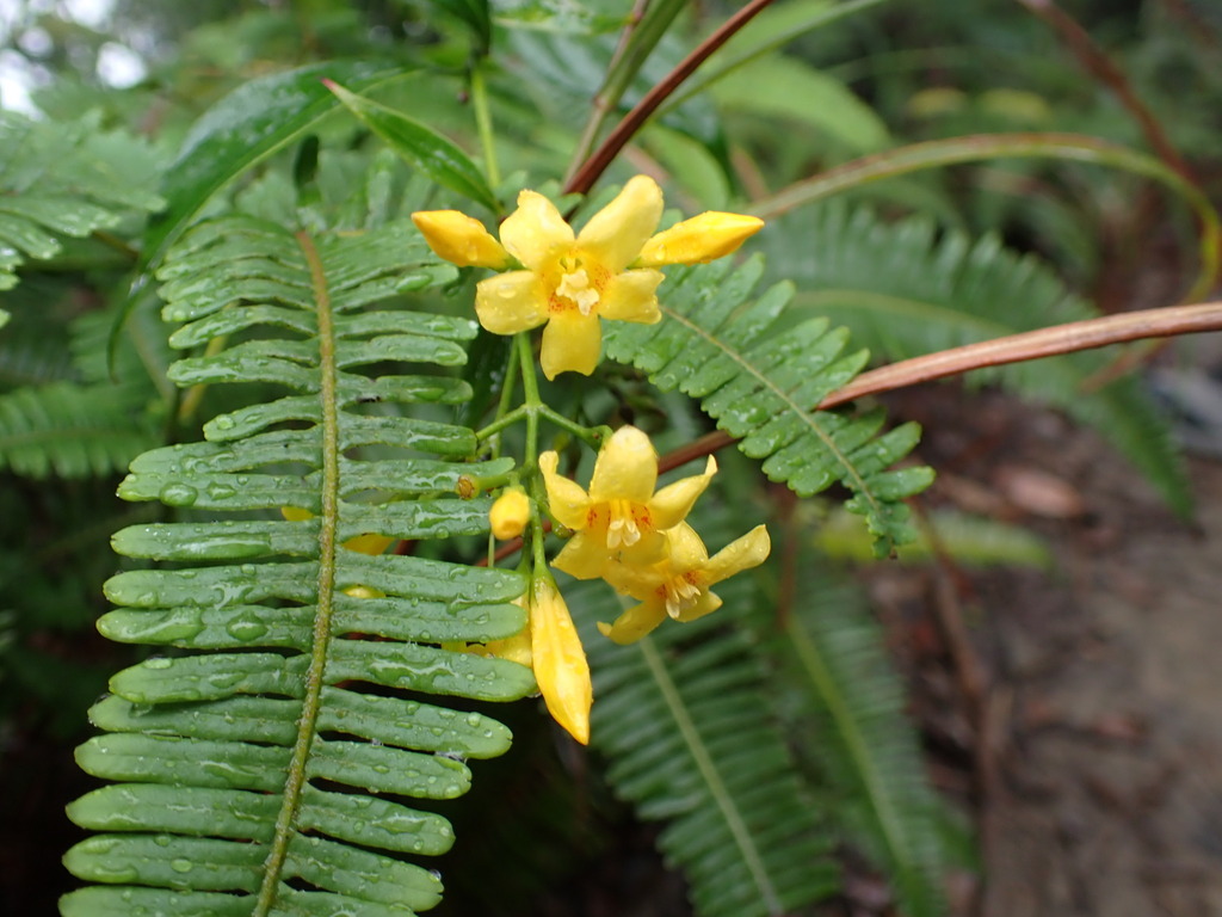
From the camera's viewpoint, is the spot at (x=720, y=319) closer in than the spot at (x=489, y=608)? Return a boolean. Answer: False
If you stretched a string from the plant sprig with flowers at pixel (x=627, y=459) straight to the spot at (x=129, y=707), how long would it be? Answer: 0.061 metres.
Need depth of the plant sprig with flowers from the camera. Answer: 0.117 metres.
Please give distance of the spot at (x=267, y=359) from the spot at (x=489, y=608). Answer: 0.043 metres.
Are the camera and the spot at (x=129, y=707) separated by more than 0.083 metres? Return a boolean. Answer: True
